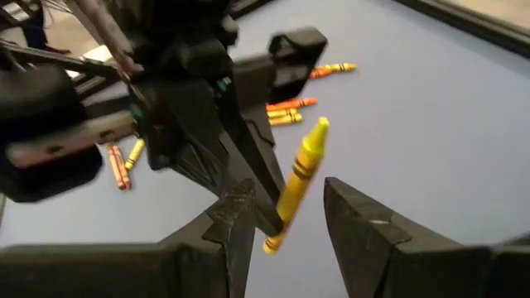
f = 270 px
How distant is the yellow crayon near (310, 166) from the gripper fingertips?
1.5cm
